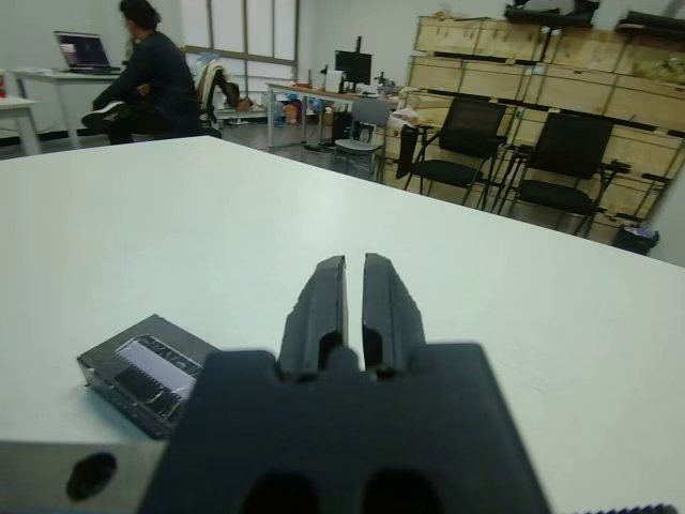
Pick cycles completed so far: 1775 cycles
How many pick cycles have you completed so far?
1775 cycles
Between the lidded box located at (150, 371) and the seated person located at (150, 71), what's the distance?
Roughly 2.308 m.
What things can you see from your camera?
I can see a white table with a small dark box on it, my gripper, a seated person, a laptop, desks, chairs and stacked wooden crates.
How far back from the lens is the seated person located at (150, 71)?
About 1.825 m from the camera.
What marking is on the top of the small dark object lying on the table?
It has a pale rectangular label on its top.
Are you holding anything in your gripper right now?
No, there is nothing between my gripper's fingers.
